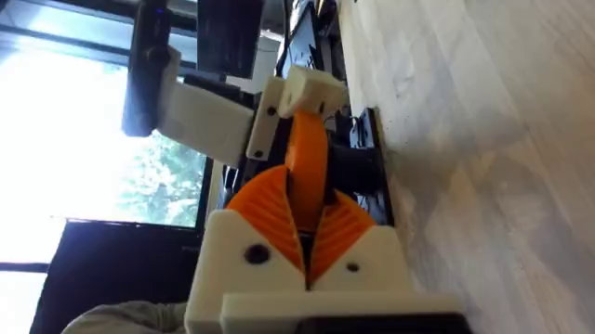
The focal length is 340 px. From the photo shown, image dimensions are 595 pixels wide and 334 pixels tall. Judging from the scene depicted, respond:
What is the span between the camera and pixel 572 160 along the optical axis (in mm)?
214

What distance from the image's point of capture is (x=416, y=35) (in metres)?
0.42

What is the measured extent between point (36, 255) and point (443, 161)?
2.88 m

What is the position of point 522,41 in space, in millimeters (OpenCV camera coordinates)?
(173, -95, 265)

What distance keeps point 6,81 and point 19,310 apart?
5.461 ft

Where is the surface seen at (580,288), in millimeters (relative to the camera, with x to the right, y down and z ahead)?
(162, 74, 198)

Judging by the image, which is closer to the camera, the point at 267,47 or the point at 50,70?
the point at 267,47

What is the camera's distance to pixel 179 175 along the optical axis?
260.9cm

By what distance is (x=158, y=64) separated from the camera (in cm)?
30.4

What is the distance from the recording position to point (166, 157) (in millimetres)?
2667

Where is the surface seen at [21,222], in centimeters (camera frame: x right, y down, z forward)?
(-194.3, 41.9, 235.8)

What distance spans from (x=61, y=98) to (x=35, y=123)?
26.3cm

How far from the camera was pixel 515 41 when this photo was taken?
27.2 cm

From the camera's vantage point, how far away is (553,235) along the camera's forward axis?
0.22 metres

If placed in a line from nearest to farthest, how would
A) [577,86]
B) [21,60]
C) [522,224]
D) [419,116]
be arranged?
[577,86], [522,224], [419,116], [21,60]

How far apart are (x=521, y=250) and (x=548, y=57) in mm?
139

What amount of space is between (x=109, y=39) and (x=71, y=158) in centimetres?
109.5

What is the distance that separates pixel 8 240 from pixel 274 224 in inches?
116.81

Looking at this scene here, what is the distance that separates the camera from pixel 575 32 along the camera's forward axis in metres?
0.23

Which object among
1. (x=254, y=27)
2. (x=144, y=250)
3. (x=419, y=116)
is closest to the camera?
(x=419, y=116)

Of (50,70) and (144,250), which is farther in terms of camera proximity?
(50,70)

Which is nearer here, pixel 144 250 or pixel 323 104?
pixel 323 104

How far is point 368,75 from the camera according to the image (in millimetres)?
552
